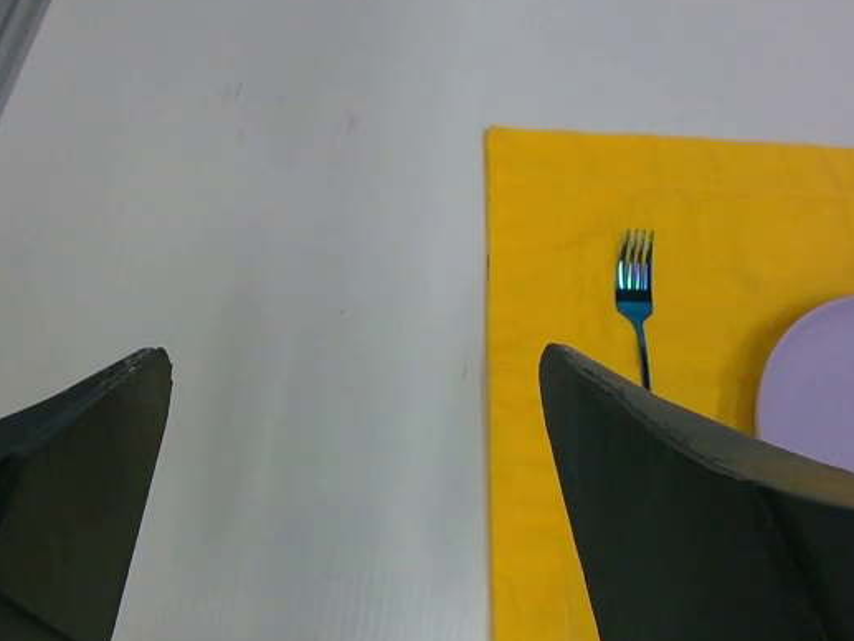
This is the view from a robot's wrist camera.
Operator: I'd like the distance from the camera to the blue fork seen at (635, 251). (Unit: m)
Robot: 0.430
Operator: Does the plate seen at (811, 408) lie closer than 0.61 meters to the tips of the claw?
Robot: Yes.
Operator: Lateral shift needed to align the end effector with the blue fork seen at (635, 251) in m?
Robot: 0.189 to the right
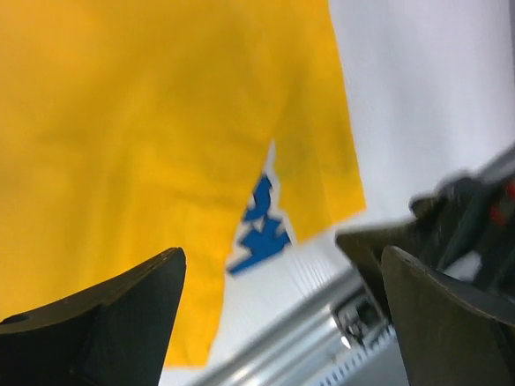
Operator: I'd like the distance from the camera to the yellow cloth seen at (140, 110). (Unit: m)
Robot: 0.263
Operator: Lateral shift needed to align the end effector with the yellow cloth seen at (140, 110) in m?
Robot: 0.109 to the left
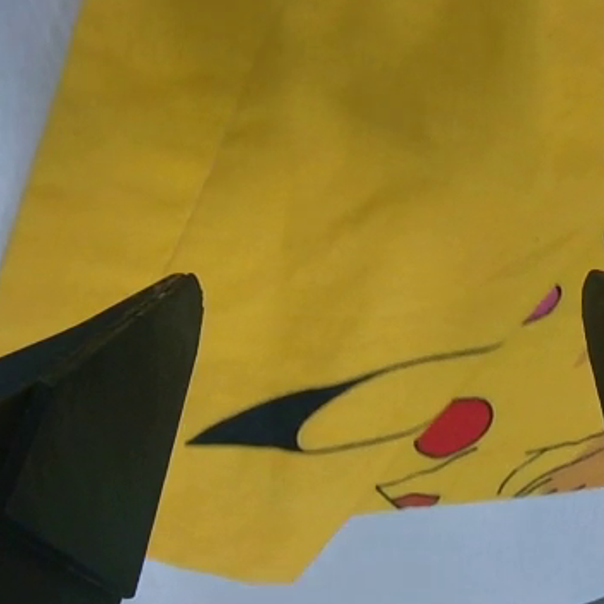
Operator: I'd like the distance from the camera to the yellow cloth seen at (422, 57). (Unit: m)
Robot: 0.184
Operator: Lateral shift needed to align the end effector with the yellow cloth seen at (422, 57) in m?
Robot: 0.009 to the right
